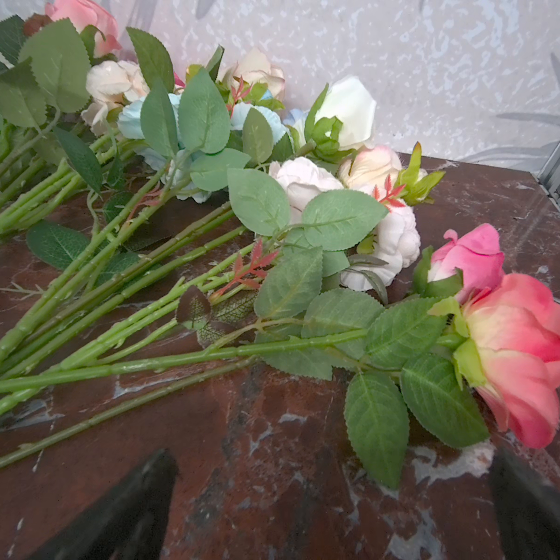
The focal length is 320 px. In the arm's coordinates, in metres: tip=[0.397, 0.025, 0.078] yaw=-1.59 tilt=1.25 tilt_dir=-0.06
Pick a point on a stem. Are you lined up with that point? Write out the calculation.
Stem: at (26, 450)
Spot straight below the gripper: (305, 515)
Offset right in the picture ≈ -0.128 m
Offset up in the picture ≈ 0.022 m
Picture right, in the arm's axes = (cos(yaw), sin(yaw)) = (cos(-1.59), sin(-1.59)) = (-0.019, -1.000)
Picture up, in the arm's axes = (-sin(yaw), cos(yaw)) = (1.000, -0.019)
Move = offset right × picture right + offset up × picture up = -0.128 × (-0.019, -1.000) + 0.022 × (1.000, -0.019) = (0.024, 0.128) m
New position = tip + move = (0.397, 0.025) + (0.024, 0.128) = (0.421, 0.153) m
Distance to move = √(0.024² + 0.128²) = 0.130 m
Lined up (within 0.02 m)? 0.130 ≥ 0.02, so no
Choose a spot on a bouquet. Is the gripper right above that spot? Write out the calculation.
Bouquet: at (73, 121)
Spot straight below the gripper: (305, 515)
Offset right in the picture ≈ -0.212 m
Offset up in the picture ≈ 0.254 m
Picture right, in the arm's axes = (cos(yaw), sin(yaw)) = (cos(-1.59), sin(-1.59)) = (-0.019, -1.000)
Picture up, in the arm's axes = (-sin(yaw), cos(yaw)) = (1.000, -0.019)
Move = offset right × picture right + offset up × picture up = -0.212 × (-0.019, -1.000) + 0.254 × (1.000, -0.019) = (0.258, 0.207) m
New position = tip + move = (0.397, 0.025) + (0.258, 0.207) = (0.655, 0.232) m
Distance to move = √(0.258² + 0.207²) = 0.331 m
Lined up (within 0.02 m)? 0.331 ≥ 0.02, so no
